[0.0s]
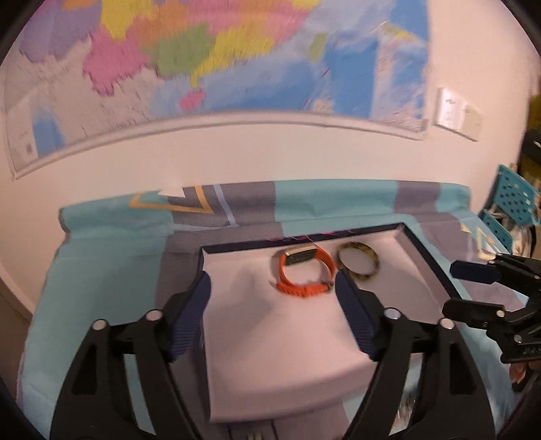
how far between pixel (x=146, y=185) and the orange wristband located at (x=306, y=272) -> 280mm
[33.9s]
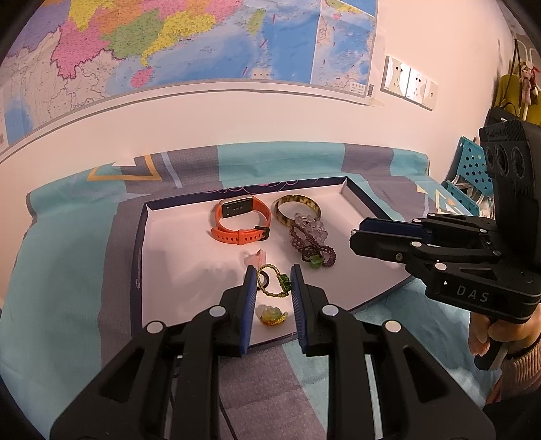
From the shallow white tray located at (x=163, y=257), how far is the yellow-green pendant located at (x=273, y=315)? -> 131mm
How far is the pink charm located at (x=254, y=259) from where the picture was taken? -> 211mm
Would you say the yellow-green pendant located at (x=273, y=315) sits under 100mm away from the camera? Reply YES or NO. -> NO
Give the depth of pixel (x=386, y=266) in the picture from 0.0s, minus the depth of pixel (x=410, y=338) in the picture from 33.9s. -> 196mm
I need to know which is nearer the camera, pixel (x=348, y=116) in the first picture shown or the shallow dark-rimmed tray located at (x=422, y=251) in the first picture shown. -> the shallow dark-rimmed tray located at (x=422, y=251) in the first picture shown
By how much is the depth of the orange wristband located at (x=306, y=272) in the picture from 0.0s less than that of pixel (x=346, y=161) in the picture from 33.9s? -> 170mm
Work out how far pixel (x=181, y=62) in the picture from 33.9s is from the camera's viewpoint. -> 220mm
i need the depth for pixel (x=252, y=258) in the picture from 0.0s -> 252mm
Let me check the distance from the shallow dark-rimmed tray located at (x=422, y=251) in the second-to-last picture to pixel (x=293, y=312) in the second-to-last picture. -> 207mm
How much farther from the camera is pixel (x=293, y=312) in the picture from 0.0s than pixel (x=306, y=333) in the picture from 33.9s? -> 130mm
